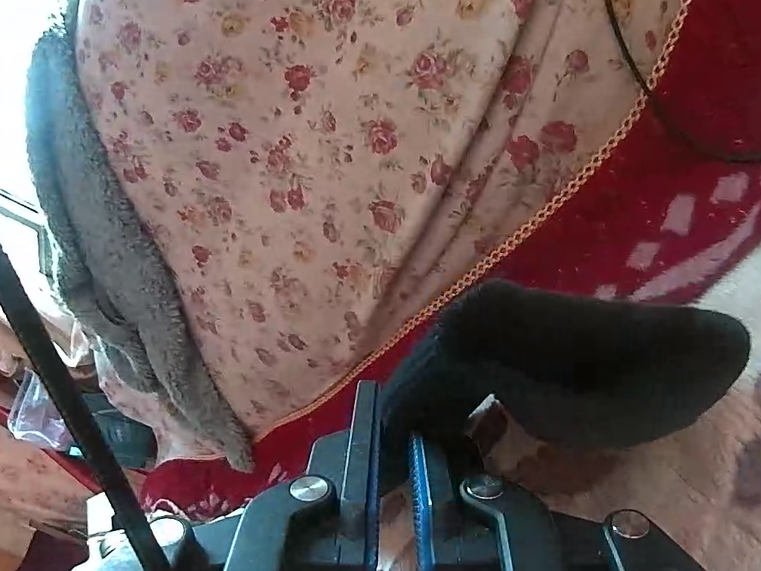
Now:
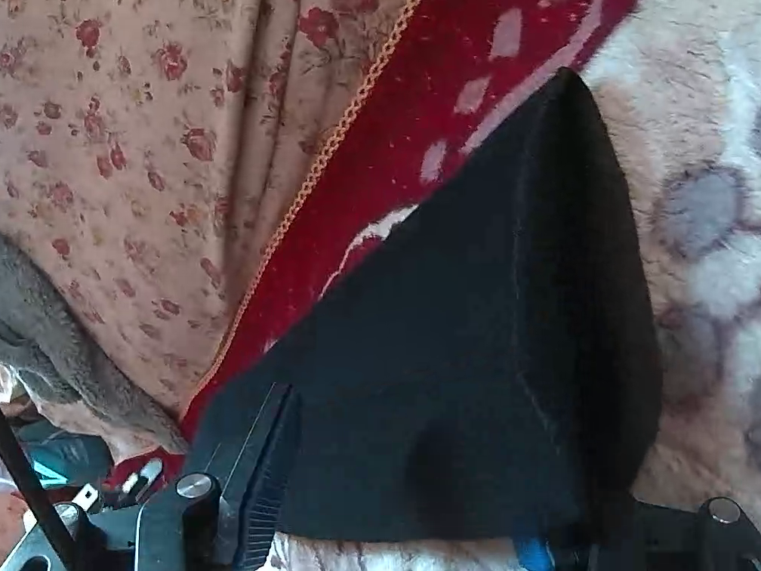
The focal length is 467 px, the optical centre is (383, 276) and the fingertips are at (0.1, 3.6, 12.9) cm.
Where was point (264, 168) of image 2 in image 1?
[437, 253]
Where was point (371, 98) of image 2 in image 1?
[547, 223]
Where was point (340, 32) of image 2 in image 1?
[539, 161]
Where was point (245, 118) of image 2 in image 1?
[438, 208]
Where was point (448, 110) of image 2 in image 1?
[621, 261]
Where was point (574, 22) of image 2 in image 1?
[733, 224]
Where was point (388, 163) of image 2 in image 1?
[554, 285]
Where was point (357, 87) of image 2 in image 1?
[537, 210]
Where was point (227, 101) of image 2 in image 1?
[428, 190]
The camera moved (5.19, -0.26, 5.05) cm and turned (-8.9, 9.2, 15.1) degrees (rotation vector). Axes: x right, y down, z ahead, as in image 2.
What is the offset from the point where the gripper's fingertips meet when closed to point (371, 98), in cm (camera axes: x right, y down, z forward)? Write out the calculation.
In image 1: (547, 223)
Lens distortion: too large to triangulate
Depth by eye ≈ 25.2 cm
Right of the camera ≈ -0.7 cm
Down from the camera ≈ -10.2 cm
Offset = (right, down, depth) − fingertips = (-0.7, -10.2, 25.2) − (0.1, 3.6, 12.9) = (-0.8, -13.8, 12.3) cm
Would the fingertips close on that exact spot? no
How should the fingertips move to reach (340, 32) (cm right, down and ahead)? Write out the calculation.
In image 1: (539, 161)
Lens distortion: too large to triangulate
Depth by eye ≈ 23.2 cm
Right of the camera ≈ -2.4 cm
Down from the camera ≈ -13.6 cm
Offset = (right, down, depth) − fingertips = (-2.4, -13.6, 23.2) − (0.1, 3.6, 12.9) = (-2.5, -17.2, 10.3) cm
Would the fingertips close on that exact spot? no
